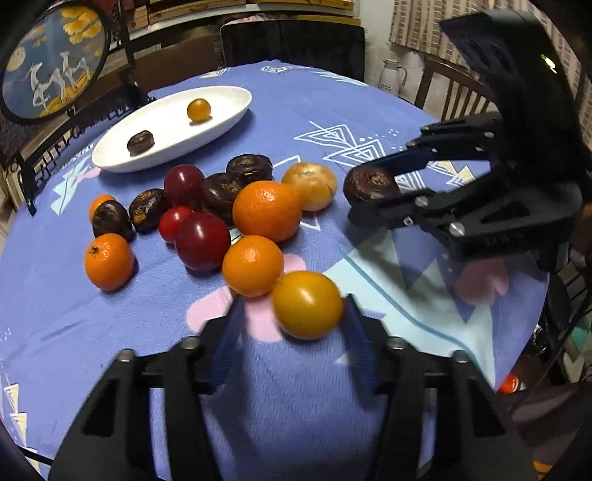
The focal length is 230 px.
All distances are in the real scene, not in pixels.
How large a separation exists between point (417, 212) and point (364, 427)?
0.117 metres

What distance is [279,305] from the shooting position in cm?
10.7

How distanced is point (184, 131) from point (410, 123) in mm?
343

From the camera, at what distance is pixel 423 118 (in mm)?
304

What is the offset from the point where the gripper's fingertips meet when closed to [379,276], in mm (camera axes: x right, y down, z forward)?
(59, -13, 14)

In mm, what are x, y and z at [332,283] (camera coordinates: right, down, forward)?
(20, 21, 113)

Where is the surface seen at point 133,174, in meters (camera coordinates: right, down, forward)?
(-0.200, -0.087, 0.225)

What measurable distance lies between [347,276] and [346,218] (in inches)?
2.03

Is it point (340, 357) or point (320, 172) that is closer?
point (340, 357)

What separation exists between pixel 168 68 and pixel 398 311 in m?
1.344

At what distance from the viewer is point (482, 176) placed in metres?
0.083

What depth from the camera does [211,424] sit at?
0.089 metres

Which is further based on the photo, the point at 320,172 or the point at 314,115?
the point at 314,115

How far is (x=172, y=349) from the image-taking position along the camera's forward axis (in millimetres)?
68

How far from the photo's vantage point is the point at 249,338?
12.3cm

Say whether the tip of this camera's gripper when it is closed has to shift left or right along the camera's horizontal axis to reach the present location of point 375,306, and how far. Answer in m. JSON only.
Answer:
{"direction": "right", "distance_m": 0.052}

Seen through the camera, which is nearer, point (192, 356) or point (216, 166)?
point (192, 356)

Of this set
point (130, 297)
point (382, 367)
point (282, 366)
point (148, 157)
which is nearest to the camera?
point (382, 367)

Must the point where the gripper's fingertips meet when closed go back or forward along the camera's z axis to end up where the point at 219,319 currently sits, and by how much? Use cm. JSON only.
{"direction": "back", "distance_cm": 3.7}

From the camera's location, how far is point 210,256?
0.430 ft

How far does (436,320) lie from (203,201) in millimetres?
181

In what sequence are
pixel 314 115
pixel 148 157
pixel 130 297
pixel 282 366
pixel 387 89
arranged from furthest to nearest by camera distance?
pixel 387 89, pixel 314 115, pixel 148 157, pixel 130 297, pixel 282 366

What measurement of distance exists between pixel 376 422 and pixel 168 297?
15.1 cm

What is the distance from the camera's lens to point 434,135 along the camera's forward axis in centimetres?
13.0

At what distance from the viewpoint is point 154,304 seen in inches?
5.24

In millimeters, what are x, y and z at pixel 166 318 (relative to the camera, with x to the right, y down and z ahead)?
(-84, 49, 128)

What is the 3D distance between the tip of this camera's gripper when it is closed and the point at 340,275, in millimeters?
38
